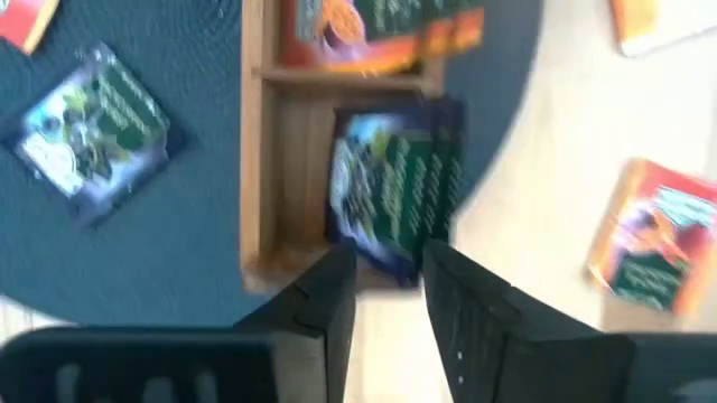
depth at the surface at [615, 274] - 8.1 in
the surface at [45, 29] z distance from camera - 7.1 in
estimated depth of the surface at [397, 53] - 5.2 in
